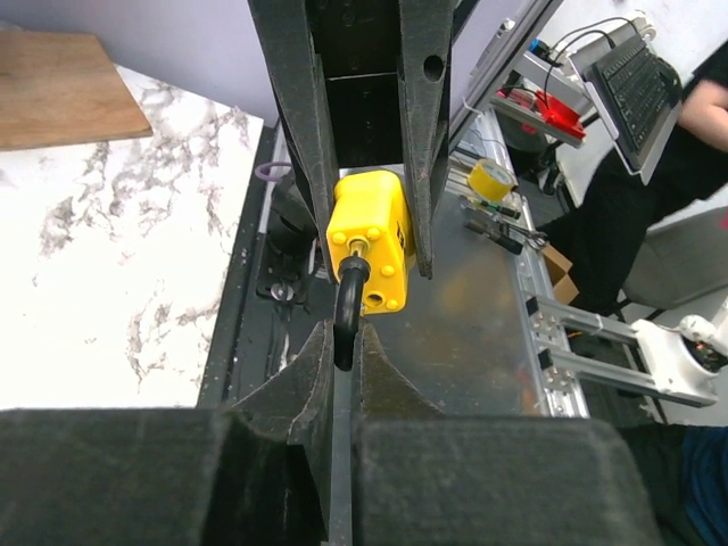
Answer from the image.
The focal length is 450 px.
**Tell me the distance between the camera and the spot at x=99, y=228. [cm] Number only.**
55

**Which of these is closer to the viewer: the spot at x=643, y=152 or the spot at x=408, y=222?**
spot at x=408, y=222

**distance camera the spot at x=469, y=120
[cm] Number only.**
80

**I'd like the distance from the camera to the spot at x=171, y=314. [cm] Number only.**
53

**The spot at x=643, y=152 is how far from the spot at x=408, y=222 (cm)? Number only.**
54

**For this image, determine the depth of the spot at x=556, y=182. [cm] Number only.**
297

